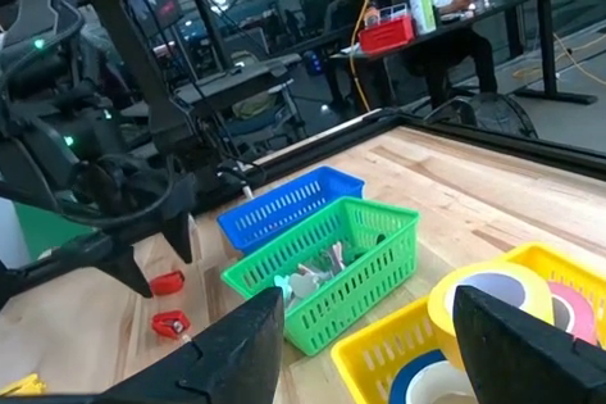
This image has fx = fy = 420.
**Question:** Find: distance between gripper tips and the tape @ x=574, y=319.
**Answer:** Roughly 6.1 in.

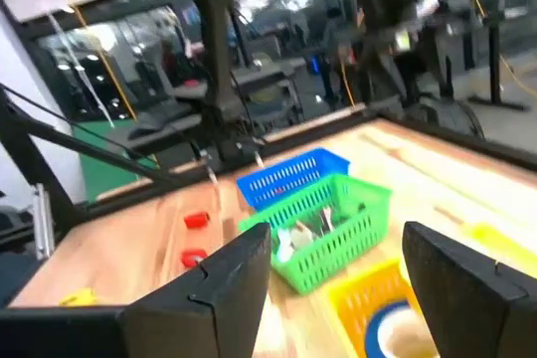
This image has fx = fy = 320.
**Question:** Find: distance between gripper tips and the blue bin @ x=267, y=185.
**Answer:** Roughly 16.6 in.

